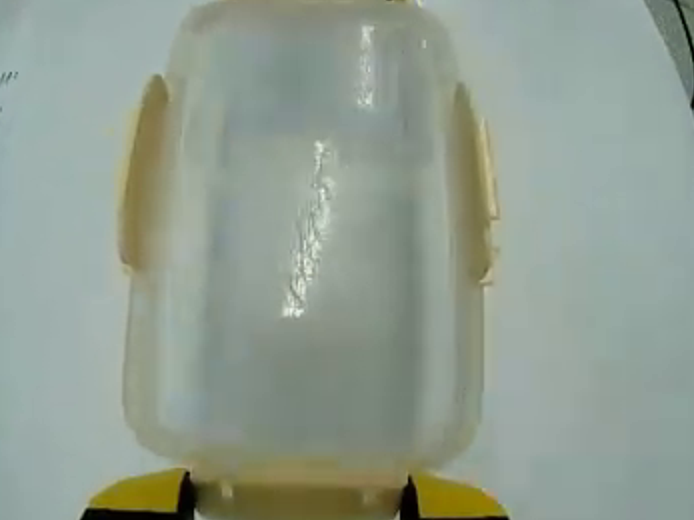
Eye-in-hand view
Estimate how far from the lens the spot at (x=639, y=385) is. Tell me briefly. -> Relative to the camera, the spot at (x=639, y=385) sits at a depth of 209 mm.
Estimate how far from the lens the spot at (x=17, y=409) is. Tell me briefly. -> Relative to the camera, the spot at (x=17, y=409) sits at a depth of 201 mm.
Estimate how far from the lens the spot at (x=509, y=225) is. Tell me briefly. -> Relative to the camera, the spot at (x=509, y=225) sits at a depth of 232 mm.
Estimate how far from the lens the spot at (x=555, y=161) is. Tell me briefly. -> Relative to the camera, the spot at (x=555, y=161) sits at a depth of 243 mm.
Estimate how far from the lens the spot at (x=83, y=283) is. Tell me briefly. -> Relative to the camera, the spot at (x=83, y=283) sits at a depth of 222 mm.
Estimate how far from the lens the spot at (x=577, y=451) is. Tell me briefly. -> Relative to the camera, the spot at (x=577, y=451) sits at a depth of 201 mm.
